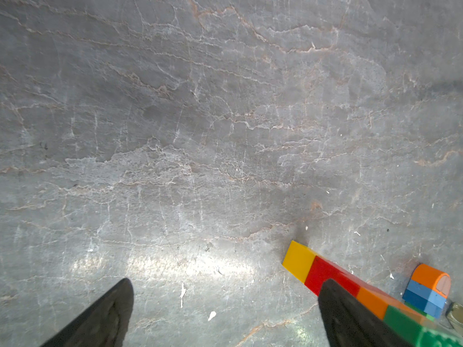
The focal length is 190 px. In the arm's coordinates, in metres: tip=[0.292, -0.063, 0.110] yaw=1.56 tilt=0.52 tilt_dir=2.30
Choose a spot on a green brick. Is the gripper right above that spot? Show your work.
Green brick: pixel (427, 335)
Going straight down, the gripper lands at: (186, 218)
Error right in the picture: about 0.113 m
Error up in the picture: about -0.040 m
Picture right, in the arm's axes = (cos(yaw), sin(yaw)) = (cos(1.56), sin(1.56)) = (0.011, 1.000)
Picture up, in the arm's axes = (-sin(yaw), cos(yaw)) = (-1.000, 0.011)
Move = error right * picture right + error up * picture up = 0.113 * (0.011, 1.000) + (-0.040) * (-1.000, 0.011) = (0.041, 0.113) m
New position = tip + move = (0.292, -0.063) + (0.041, 0.113) = (0.333, 0.050) m
Length of the move = sqrt(0.041^2 + 0.113^2) = 0.120 m
Lined up (within 0.02 m)? 0.120 >= 0.02, so no
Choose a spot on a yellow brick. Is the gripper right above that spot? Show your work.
Yellow brick: pixel (300, 256)
Going straight down, the gripper lands at: (186, 218)
Error right in the picture: about 0.125 m
Error up in the picture: about -0.052 m
Picture right, in the arm's axes = (cos(yaw), sin(yaw)) = (cos(1.56), sin(1.56)) = (0.011, 1.000)
Picture up, in the arm's axes = (-sin(yaw), cos(yaw)) = (-1.000, 0.011)
Move = error right * picture right + error up * picture up = 0.125 * (0.011, 1.000) + (-0.052) * (-1.000, 0.011) = (0.053, 0.124) m
New position = tip + move = (0.292, -0.063) + (0.053, 0.124) = (0.345, 0.061) m
Length of the move = sqrt(0.053^2 + 0.124^2) = 0.135 m
Lined up (within 0.02 m)? 0.135 >= 0.02, so no
